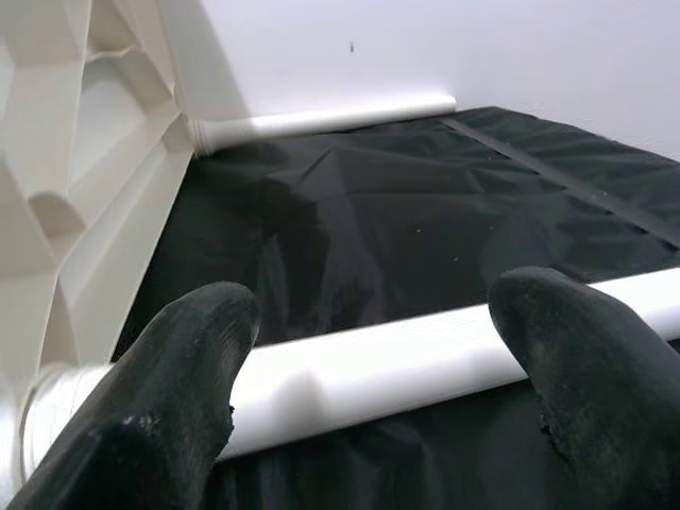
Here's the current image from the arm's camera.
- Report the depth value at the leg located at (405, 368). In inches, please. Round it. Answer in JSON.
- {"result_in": 6}
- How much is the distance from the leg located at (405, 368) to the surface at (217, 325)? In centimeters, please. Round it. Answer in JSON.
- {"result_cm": 10}
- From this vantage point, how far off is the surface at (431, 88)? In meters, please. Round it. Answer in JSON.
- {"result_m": 0.58}
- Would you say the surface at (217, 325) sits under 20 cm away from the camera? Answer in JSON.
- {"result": true}
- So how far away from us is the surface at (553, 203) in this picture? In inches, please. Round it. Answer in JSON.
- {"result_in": 13}
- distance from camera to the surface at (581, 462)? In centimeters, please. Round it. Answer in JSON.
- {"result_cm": 7}
